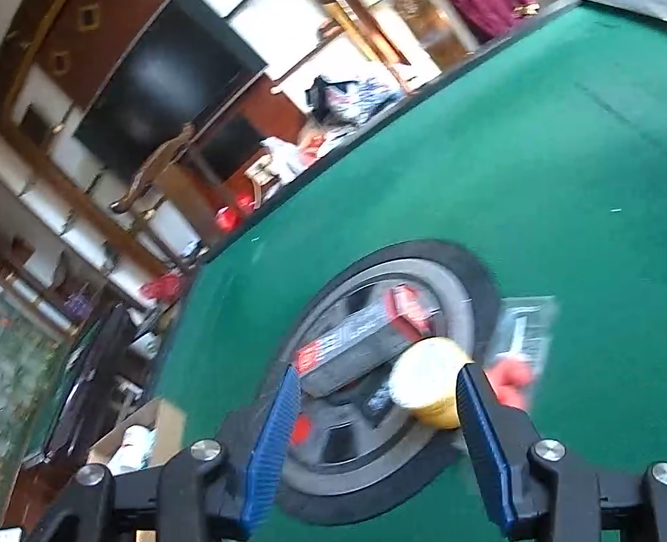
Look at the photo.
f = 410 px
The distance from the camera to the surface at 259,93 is 84 inches.
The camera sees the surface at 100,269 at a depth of 113 inches.
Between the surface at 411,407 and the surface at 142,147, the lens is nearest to the surface at 411,407.
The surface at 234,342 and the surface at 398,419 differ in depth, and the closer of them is the surface at 398,419.
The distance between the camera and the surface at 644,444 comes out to 5 inches.
